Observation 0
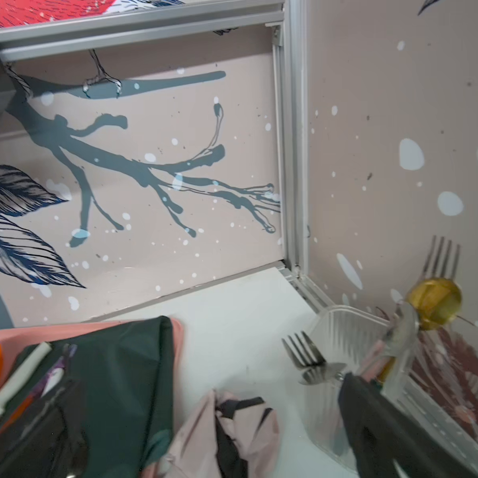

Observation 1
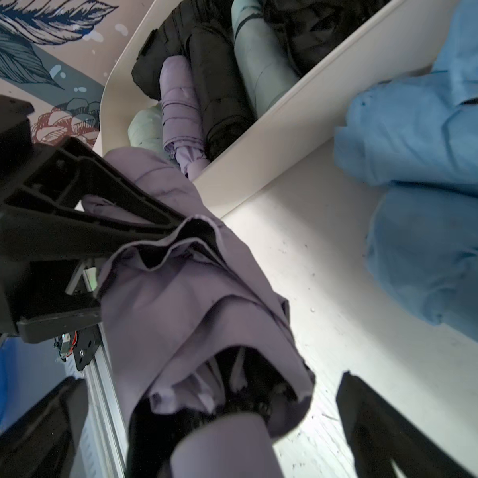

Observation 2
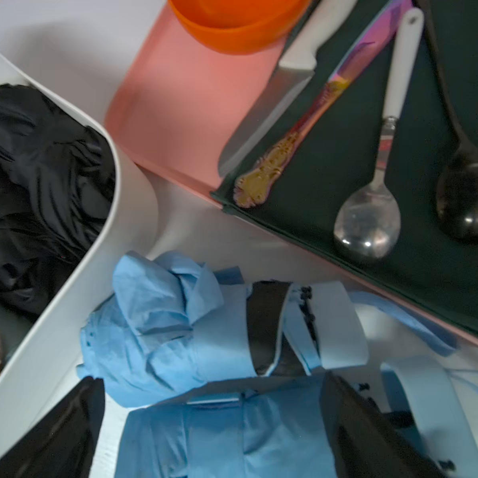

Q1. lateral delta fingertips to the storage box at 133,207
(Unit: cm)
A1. Left 4.9 centimetres.

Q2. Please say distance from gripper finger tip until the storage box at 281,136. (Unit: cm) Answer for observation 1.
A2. Approx. 15.8 centimetres.

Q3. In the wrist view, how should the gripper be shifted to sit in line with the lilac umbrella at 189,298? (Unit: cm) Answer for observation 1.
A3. Left 0.7 centimetres; up 3.1 centimetres.

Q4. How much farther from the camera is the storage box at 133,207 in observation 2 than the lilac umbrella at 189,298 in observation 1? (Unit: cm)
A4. 8.0 centimetres.

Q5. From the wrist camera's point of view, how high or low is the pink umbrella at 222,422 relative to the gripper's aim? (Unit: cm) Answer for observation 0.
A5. Down 17.3 centimetres.

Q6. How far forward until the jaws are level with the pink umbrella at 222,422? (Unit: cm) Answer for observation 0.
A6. Approx. 9.1 centimetres.

